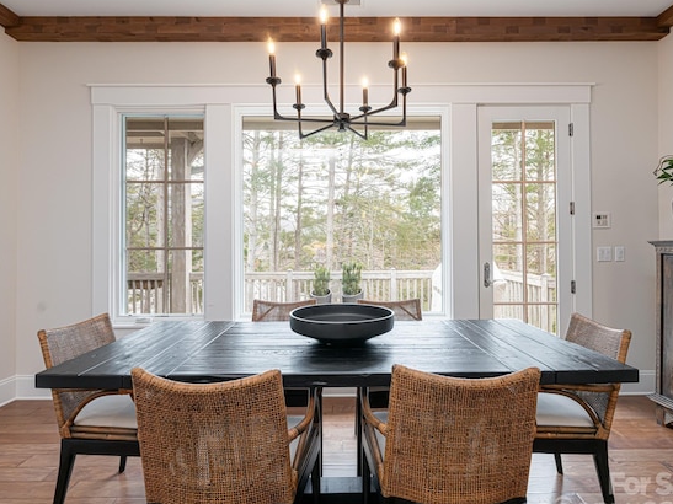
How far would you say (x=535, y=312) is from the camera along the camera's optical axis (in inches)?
140

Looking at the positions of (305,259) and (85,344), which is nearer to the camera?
(85,344)

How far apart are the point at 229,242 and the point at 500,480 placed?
2730 millimetres

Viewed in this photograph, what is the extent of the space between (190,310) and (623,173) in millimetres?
3768

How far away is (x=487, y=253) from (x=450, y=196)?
0.56 m

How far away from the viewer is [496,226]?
141 inches

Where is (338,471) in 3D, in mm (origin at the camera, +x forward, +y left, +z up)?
(2329, -14, -1171)

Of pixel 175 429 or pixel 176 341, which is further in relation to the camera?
pixel 176 341

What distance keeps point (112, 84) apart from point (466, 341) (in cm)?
337

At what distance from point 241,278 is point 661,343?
308 centimetres

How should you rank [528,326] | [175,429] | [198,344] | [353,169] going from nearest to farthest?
[175,429] → [198,344] → [528,326] → [353,169]

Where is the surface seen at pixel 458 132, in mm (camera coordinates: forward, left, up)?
(3530, -995, 978)

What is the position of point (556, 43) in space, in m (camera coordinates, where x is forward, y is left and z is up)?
(3.52, -1.80, 1.70)

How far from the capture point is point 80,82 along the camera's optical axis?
355 cm

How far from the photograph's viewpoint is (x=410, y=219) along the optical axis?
14.6ft

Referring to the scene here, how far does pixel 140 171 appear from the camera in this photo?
12.2 feet

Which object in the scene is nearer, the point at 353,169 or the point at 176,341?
the point at 176,341

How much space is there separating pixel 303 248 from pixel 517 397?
3.42 m

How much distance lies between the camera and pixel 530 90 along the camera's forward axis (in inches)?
139

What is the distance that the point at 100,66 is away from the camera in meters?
3.55

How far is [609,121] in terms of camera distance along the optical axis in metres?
3.52

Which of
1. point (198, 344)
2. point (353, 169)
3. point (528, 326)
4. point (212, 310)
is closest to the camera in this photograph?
point (198, 344)

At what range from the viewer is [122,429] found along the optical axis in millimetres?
1736
